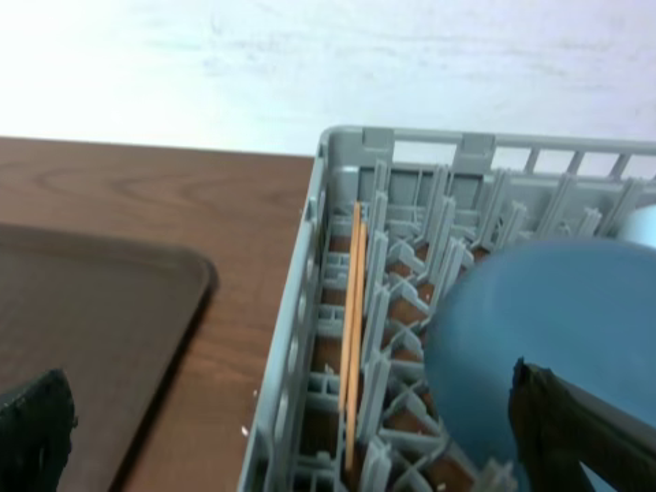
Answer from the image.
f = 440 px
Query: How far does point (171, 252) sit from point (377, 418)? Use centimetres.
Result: 26.0
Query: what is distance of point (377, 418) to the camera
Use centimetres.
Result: 27.4
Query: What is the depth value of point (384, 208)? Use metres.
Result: 0.408
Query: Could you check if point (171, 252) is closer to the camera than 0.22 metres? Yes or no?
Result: no
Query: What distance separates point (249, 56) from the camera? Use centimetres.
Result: 51.8
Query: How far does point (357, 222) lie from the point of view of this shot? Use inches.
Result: 17.6
